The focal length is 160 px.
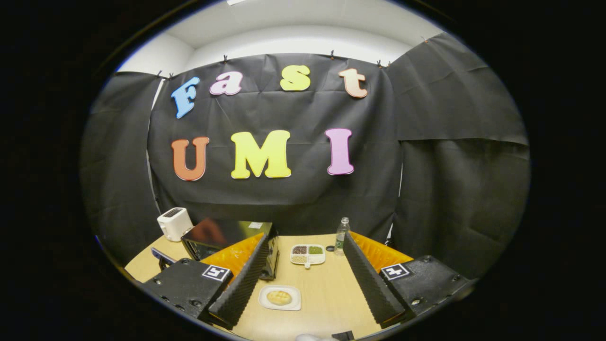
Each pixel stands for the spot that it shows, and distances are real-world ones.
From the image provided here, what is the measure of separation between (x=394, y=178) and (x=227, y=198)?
1.08 m

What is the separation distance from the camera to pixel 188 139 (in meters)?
0.75

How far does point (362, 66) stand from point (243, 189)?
1344 mm

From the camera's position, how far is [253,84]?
2.584 feet

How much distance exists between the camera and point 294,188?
858 millimetres

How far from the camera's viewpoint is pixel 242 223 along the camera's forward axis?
1.956 ft

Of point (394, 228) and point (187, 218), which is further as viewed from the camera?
point (394, 228)

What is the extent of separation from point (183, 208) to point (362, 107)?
1411 mm

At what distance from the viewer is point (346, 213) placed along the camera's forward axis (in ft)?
2.95

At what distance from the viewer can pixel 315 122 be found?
2.782ft

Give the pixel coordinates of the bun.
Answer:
(279, 297)

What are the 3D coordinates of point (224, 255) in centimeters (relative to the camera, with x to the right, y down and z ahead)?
(-6.5, 7.6, 9.3)

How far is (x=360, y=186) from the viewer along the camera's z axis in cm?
89.2

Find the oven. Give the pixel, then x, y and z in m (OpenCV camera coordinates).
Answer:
[222,237], at (-0.308, 0.273, 0.465)

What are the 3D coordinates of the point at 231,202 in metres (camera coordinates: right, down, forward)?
(-0.440, 0.198, 0.825)

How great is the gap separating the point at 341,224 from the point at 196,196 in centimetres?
89.0

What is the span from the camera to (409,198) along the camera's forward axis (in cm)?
76.2

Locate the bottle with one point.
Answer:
(342, 236)
